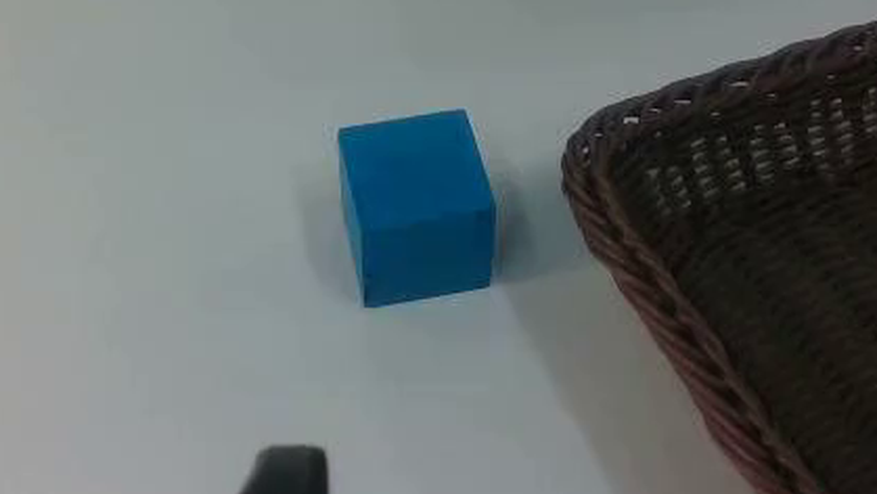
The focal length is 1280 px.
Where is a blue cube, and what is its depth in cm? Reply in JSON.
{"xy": [413, 206], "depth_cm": 44.7}
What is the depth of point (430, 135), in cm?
47.0
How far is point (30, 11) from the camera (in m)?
0.593
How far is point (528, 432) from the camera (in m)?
0.443
